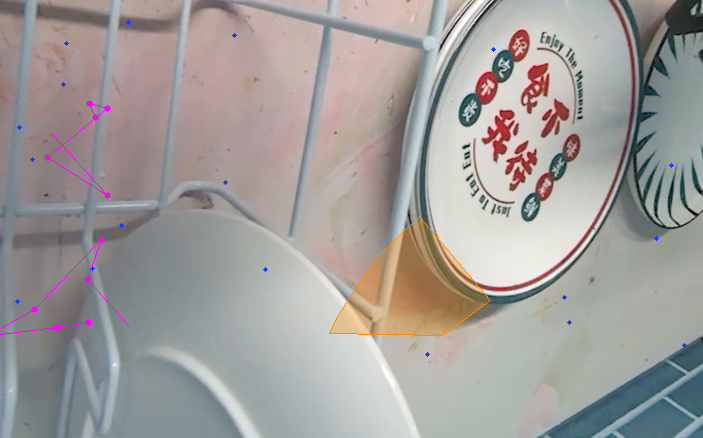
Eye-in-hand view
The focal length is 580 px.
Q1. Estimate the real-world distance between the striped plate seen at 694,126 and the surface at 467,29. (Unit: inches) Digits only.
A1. 13.6

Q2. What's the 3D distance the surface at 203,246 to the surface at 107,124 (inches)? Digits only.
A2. 3.0

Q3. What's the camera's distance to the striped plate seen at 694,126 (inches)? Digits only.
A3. 20.3

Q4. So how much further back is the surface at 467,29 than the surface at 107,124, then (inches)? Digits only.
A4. 1.7

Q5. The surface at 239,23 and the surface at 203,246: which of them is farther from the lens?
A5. surface at 239,23

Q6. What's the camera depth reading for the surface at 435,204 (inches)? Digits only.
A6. 13.1

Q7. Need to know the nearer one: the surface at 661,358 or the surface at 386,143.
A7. surface at 386,143

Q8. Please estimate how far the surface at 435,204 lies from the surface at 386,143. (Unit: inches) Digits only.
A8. 1.7

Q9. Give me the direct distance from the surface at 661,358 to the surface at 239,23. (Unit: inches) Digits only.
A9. 22.5

